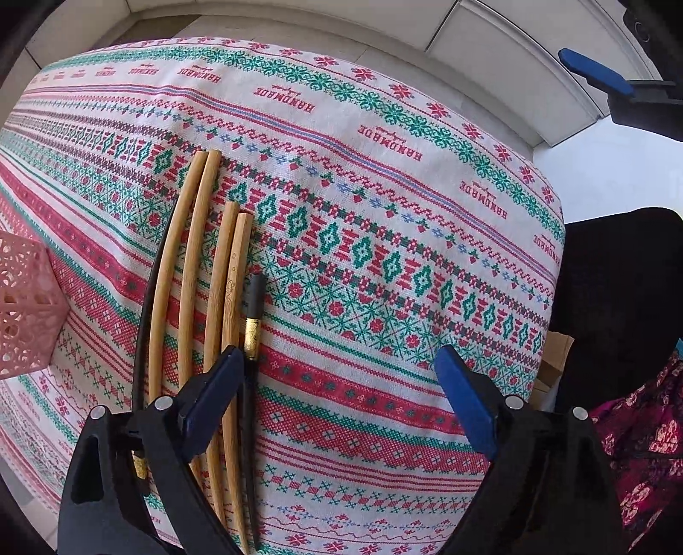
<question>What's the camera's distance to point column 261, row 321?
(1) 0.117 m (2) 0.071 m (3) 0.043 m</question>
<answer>(1)</answer>
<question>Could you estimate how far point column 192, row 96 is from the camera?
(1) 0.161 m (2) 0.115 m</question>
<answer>(2)</answer>
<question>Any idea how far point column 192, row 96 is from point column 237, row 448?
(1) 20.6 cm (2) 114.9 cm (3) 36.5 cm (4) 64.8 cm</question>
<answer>(1)</answer>
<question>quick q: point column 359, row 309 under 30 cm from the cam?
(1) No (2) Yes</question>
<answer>(2)</answer>
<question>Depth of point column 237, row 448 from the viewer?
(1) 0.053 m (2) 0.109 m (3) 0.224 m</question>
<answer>(2)</answer>
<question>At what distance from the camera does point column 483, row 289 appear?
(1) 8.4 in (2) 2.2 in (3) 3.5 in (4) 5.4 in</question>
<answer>(4)</answer>
